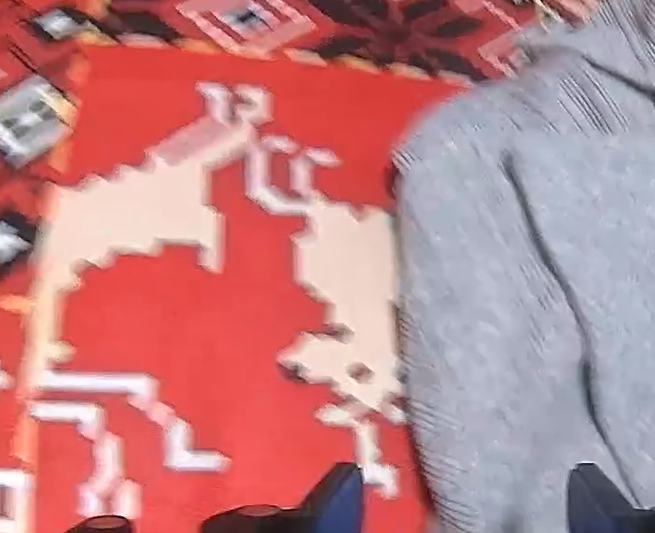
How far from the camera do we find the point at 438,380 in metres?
0.215

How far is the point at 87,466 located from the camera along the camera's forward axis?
0.194m

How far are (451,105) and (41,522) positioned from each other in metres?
0.204

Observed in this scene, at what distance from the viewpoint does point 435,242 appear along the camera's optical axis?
0.234 m

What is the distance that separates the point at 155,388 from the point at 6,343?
52mm

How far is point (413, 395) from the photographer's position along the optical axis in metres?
0.219

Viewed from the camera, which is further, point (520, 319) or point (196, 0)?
point (196, 0)

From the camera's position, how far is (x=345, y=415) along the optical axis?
220mm

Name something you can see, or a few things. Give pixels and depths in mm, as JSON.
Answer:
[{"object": "sweater", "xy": [592, 275], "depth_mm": 226}]

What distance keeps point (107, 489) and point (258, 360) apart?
0.210ft

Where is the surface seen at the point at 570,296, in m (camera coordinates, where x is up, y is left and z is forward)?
(-0.010, -0.082, 0.225)

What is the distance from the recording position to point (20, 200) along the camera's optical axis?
229mm

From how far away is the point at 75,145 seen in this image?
0.800ft

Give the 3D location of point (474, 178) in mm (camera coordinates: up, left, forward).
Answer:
(32, -52, 244)

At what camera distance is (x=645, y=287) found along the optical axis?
0.744ft

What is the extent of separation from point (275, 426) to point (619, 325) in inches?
4.69

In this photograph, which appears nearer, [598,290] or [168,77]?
[598,290]

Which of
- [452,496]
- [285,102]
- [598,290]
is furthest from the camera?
[285,102]
